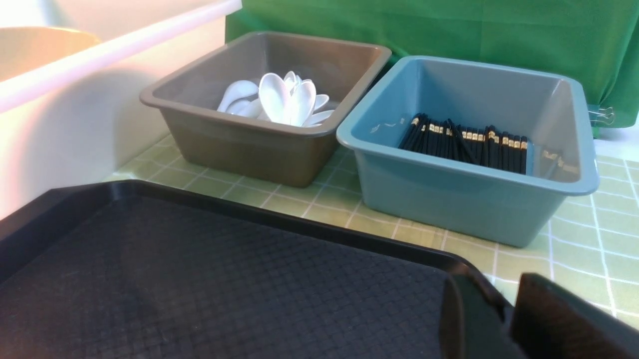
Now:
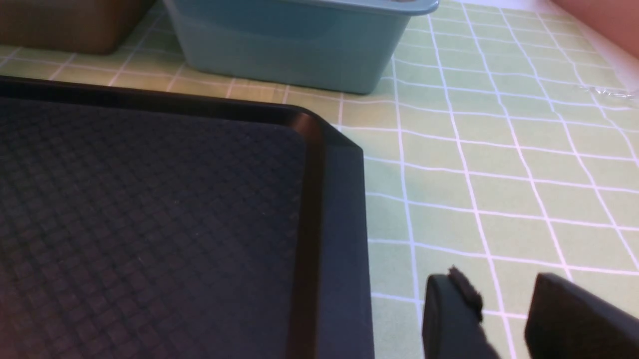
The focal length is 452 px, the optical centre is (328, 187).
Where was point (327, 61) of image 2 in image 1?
[486, 216]
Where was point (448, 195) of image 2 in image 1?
out of view
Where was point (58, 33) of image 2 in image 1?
[273, 170]
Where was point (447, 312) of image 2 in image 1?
on the gripper
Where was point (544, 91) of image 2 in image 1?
out of view
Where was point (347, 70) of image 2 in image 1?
[504, 225]
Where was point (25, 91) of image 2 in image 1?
[247, 214]
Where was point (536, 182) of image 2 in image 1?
out of view
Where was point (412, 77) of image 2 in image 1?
[567, 235]
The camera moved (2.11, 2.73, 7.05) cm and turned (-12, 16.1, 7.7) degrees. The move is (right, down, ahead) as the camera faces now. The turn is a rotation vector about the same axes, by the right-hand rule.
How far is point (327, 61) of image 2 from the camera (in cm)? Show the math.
Match in image 1: (486, 216)
Lens distortion: small
Without the rotation = (486, 216) rotated by (12, -16.1, -7.7) degrees = (350, 109)
Shift in y = 109 - 61 = 48 px
Pixels from centre = 109 - 187 = -78 px
Depth = (focal length × move down - pixels from centre × move ahead) / shift = (452 × 2.73 - (-78) × 7.05) / 48 = (1233.96 - (-549.9)) / 48 = 1783.86 / 48 = 37.2 cm
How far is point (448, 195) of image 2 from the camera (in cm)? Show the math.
Match in image 1: out of view, so can't triangulate
Depth by eye ≈ 31.1 cm
